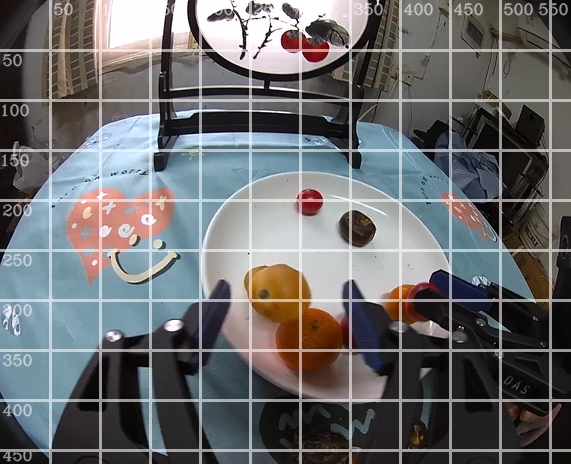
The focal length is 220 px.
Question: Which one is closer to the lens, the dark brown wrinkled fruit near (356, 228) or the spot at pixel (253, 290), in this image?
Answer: the spot at pixel (253, 290)

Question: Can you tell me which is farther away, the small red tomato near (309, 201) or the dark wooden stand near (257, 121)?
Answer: the dark wooden stand

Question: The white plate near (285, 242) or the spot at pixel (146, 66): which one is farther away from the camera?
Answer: the spot at pixel (146, 66)

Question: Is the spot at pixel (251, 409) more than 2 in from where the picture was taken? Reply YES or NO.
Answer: YES

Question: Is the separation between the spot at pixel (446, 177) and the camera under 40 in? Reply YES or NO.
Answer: YES

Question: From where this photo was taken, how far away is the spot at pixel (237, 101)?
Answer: 33.3 in

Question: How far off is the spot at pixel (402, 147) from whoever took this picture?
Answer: 19.5 in

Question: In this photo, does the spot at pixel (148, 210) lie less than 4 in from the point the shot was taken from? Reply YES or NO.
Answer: NO

